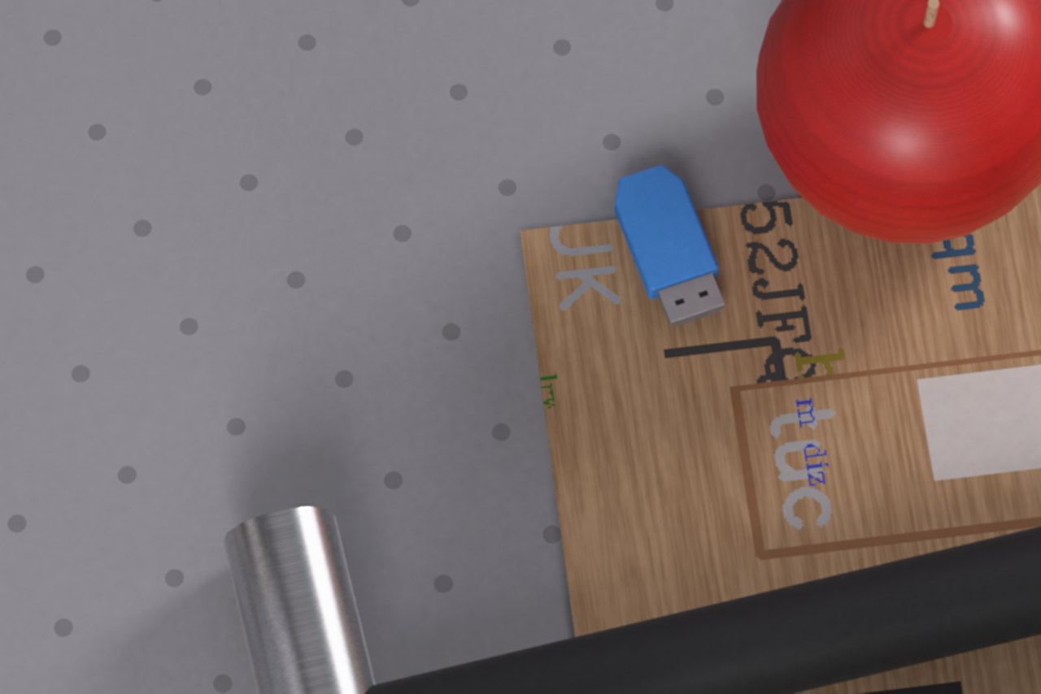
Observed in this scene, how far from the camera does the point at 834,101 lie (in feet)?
2.792

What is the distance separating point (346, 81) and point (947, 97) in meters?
0.161

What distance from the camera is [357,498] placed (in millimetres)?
882

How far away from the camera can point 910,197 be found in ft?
2.806

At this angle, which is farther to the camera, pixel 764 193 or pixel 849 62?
pixel 764 193

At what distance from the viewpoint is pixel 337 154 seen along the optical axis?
913mm

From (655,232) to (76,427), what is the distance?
0.148 meters

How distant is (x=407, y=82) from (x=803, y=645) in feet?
0.592

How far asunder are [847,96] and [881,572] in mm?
110

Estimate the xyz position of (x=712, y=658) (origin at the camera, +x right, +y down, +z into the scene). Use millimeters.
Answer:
(44, 71, 842)

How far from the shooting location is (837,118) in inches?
33.52

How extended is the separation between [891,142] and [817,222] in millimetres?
62

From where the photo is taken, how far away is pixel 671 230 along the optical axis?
0.898 metres

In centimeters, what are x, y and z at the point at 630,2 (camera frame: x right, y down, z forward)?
(2.8, -8.7, 92.8)

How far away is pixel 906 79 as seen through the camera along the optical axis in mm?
845

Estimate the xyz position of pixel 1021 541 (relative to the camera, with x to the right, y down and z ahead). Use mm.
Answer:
(116, 45, 854)

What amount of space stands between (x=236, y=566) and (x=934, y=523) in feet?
0.547

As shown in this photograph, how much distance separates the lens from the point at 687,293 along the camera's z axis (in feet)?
2.931

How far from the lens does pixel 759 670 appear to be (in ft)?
2.767
